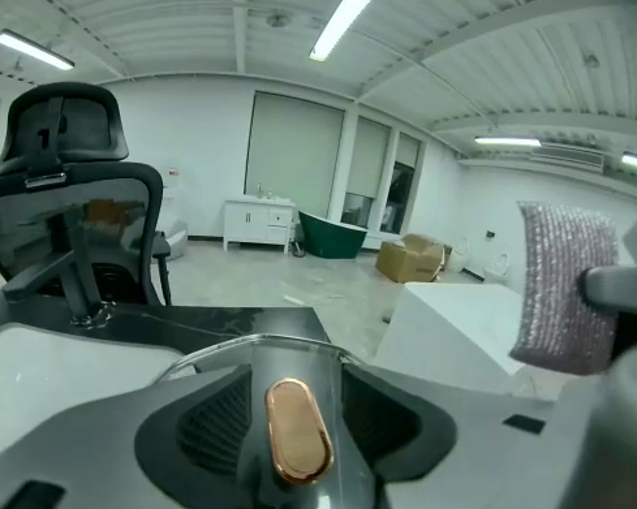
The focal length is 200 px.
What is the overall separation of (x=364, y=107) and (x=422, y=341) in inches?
152.66

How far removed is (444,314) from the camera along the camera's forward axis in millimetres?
847

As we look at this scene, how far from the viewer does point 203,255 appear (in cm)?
236.7

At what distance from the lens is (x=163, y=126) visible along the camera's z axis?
88.13 inches

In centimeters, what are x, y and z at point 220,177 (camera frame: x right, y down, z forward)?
(-152.8, -125.2, 281.8)

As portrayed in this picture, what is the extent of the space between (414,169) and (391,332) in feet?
12.919

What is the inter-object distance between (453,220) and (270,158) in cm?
444.5

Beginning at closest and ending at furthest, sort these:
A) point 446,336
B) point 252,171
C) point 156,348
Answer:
point 156,348 < point 446,336 < point 252,171

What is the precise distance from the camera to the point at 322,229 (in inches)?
116.60

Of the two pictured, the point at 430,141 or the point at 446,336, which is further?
the point at 430,141

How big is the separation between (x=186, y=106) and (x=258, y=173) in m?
1.621

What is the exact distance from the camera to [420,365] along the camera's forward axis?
909mm

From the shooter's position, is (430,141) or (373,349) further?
(430,141)

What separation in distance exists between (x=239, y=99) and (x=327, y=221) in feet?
8.027

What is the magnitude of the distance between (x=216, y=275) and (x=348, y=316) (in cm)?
143.2

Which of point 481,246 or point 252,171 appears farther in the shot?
point 481,246

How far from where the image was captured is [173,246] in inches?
79.74

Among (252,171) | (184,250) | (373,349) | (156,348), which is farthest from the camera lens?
(252,171)

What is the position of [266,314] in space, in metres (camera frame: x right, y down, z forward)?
(-0.089, 0.103, 0.319)

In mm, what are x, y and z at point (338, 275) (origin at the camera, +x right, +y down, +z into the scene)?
(261, 274, 2584)

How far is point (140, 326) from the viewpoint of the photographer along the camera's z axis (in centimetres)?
21.7

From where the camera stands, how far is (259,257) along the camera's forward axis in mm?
2681

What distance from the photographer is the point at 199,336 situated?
0.774ft
